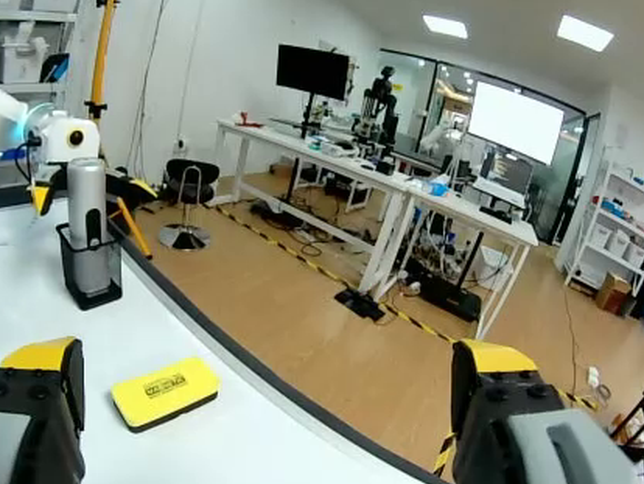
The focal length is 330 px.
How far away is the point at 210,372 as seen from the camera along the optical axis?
0.32m

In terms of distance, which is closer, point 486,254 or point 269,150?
point 486,254

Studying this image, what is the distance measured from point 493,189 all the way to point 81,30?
2.99m

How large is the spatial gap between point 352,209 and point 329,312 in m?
1.95

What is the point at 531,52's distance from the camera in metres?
3.36

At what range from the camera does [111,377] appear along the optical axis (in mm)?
284

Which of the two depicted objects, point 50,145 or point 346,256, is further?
point 346,256

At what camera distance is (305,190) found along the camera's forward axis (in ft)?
12.34

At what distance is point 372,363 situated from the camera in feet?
5.05

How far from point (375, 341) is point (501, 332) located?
104.9 cm

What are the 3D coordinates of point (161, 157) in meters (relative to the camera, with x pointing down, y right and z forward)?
(-0.741, -1.434, 2.614)

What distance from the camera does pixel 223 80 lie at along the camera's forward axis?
9.274 ft

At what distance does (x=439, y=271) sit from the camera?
261.3cm

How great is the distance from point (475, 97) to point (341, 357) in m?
1.71

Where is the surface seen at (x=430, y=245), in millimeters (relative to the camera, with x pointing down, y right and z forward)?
(44, 966, 2817)

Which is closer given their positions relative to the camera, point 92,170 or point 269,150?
point 92,170

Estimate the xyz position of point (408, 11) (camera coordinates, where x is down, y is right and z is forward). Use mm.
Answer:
(-3089, 1344, 3618)

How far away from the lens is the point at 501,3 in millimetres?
2447

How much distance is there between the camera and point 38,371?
0.190 ft

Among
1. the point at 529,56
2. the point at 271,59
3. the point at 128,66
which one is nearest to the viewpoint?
the point at 128,66

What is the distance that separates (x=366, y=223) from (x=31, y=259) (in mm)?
3101

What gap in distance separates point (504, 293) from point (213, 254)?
178.4 centimetres

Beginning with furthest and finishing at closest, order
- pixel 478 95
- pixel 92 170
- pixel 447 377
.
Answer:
1. pixel 478 95
2. pixel 447 377
3. pixel 92 170
